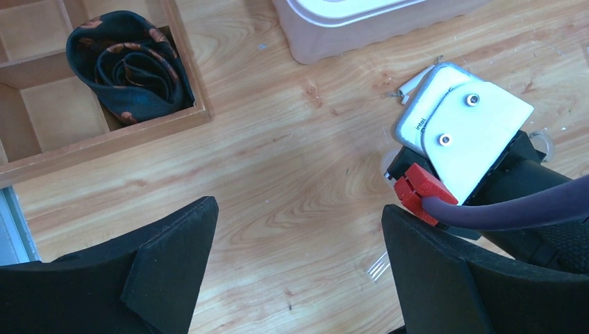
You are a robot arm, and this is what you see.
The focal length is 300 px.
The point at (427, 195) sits 4.9 inches from the camera.
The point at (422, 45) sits 14.4 inches from the camera.
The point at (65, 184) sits 11.9 inches from the camera.
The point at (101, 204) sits 12.1 inches from the camera.
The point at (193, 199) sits 12.6 inches from the camera.
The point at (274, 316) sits 12.7 inches from the camera.
